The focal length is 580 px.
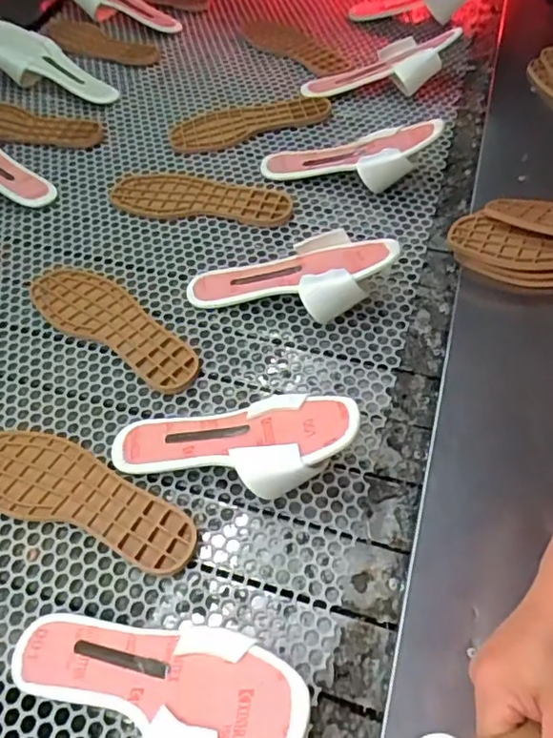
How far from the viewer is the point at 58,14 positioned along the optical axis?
3.647 feet

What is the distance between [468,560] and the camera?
497 millimetres

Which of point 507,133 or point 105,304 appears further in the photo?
point 507,133

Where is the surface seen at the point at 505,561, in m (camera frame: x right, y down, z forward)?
(0.198, 0.166, 0.497)

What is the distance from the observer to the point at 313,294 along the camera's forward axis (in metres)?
0.633

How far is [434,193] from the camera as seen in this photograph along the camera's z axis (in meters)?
0.799

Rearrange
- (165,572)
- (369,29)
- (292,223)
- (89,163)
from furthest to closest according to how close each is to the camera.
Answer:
(369,29) → (89,163) → (292,223) → (165,572)

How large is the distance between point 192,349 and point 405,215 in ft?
1.139

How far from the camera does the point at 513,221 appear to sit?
0.670 metres

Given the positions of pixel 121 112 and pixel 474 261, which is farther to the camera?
pixel 121 112

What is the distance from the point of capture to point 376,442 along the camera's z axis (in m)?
0.587

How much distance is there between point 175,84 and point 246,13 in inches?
10.14

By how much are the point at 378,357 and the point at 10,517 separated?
0.415 meters

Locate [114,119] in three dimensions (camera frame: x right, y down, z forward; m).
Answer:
(-0.260, -0.401, 0.925)

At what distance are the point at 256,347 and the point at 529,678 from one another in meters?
0.422

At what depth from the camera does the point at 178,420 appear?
601 millimetres

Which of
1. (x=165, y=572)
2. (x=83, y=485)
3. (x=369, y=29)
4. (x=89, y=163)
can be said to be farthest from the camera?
(x=369, y=29)

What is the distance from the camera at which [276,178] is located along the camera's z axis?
823 mm

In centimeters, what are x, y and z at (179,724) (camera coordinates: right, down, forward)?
(-6.8, 25.0, 40.5)

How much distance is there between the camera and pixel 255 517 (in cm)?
55.0

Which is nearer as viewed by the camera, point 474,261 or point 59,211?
point 474,261

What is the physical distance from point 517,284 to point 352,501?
0.326 m

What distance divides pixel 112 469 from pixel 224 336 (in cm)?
19.9
